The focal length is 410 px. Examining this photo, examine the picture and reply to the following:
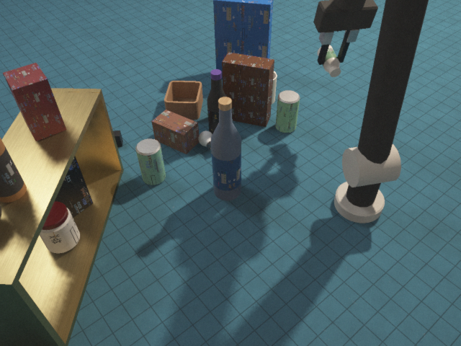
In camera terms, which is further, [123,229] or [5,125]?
[5,125]

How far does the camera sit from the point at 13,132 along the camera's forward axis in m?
0.900

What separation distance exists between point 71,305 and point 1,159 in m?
0.372

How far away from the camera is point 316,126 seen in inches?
52.77

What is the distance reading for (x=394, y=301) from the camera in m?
0.914

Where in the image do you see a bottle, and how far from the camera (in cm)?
(226, 154), 100.3 cm

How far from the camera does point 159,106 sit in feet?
4.683

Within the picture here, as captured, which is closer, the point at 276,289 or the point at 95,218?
the point at 276,289

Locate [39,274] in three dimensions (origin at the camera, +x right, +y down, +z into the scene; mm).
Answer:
(-440, 235, 955)

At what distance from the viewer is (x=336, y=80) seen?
1525 millimetres

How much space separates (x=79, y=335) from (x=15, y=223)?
0.296m

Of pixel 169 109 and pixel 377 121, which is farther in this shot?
pixel 169 109

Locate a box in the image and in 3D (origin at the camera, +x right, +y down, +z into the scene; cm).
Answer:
[176, 131], at (-15.9, -12.1, 121.2)

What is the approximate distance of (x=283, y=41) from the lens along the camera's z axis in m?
1.732

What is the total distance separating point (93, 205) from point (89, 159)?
0.469 feet

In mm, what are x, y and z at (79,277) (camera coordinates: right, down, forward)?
(-346, 238, 950)

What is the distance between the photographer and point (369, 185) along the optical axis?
39.35 inches

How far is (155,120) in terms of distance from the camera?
1251mm

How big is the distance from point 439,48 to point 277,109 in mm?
858
